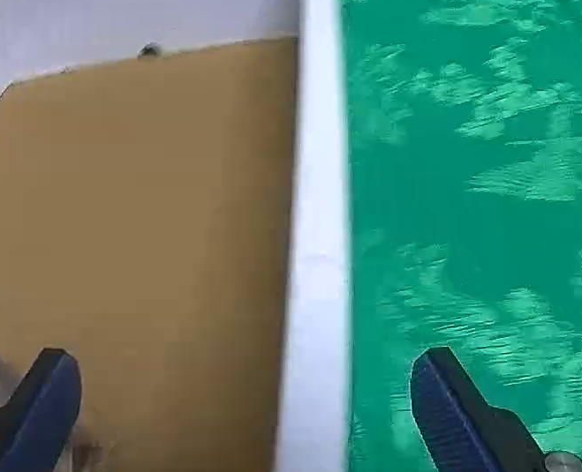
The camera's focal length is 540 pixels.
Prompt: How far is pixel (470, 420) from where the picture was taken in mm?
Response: 88 millimetres

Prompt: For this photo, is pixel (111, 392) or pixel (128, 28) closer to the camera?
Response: pixel (111, 392)

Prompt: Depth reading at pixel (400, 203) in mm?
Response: 290 millimetres

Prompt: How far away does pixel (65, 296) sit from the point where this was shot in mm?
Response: 275 millimetres

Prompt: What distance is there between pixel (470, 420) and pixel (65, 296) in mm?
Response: 241 millimetres

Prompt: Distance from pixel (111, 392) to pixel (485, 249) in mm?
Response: 194 millimetres

